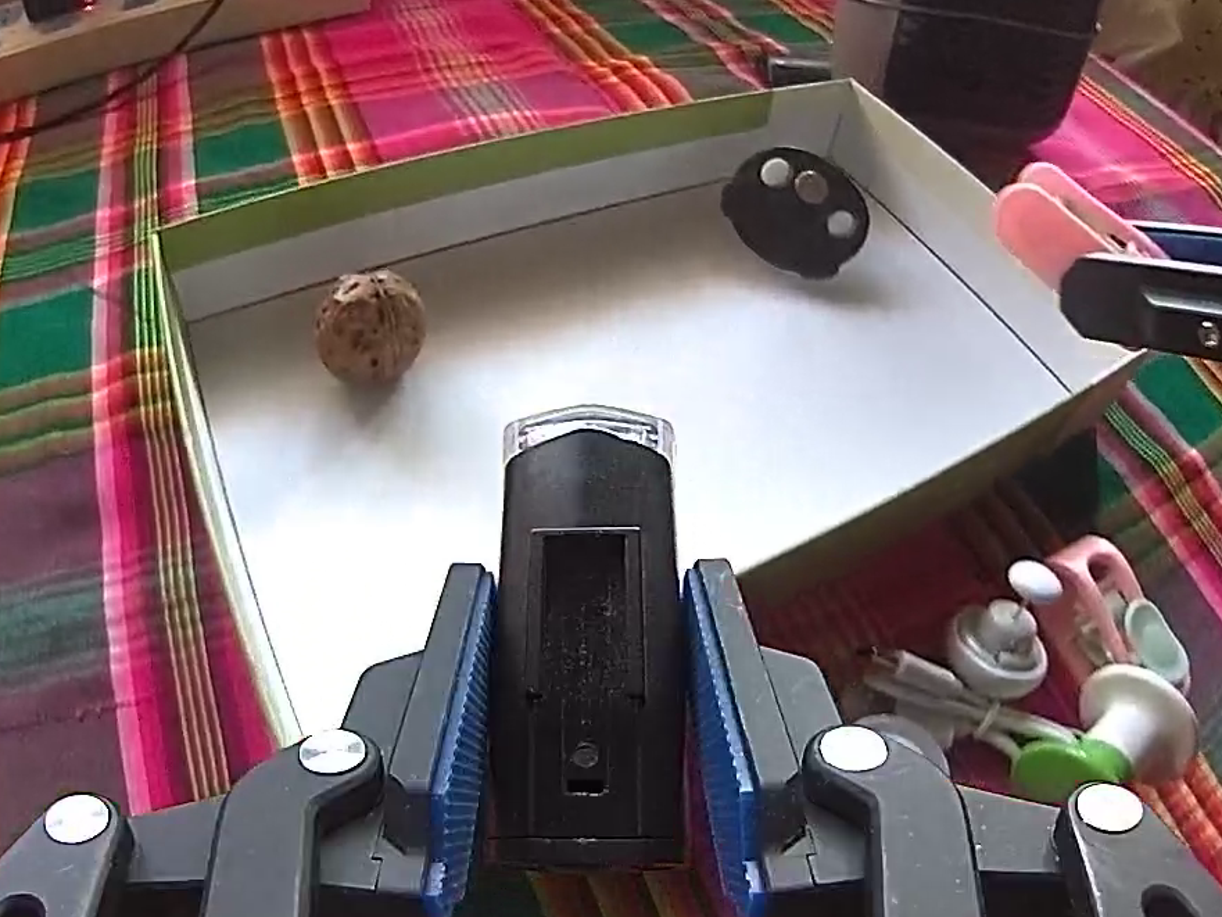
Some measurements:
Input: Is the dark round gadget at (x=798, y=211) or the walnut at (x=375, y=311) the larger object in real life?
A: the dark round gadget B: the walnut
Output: A
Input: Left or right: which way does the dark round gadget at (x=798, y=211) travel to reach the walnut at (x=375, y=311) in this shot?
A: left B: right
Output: A
